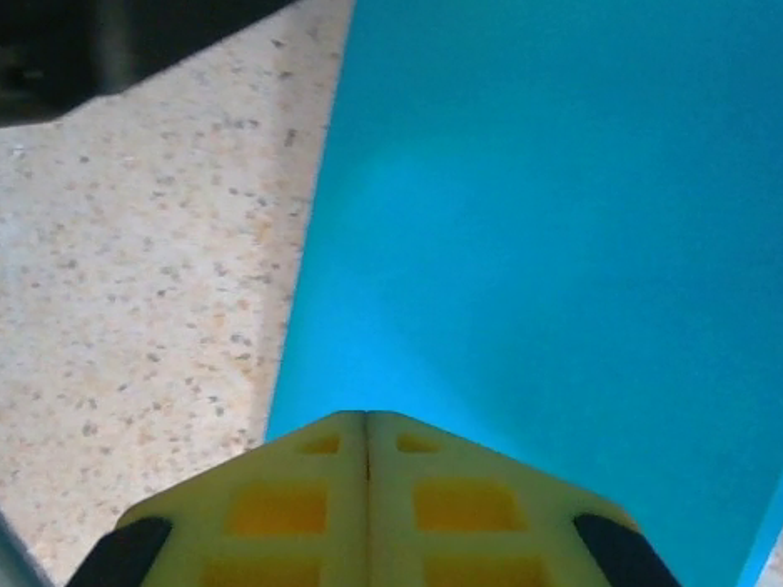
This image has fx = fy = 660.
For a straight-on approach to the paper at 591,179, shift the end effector 4cm right and 3cm up.
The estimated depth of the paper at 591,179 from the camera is 11cm.
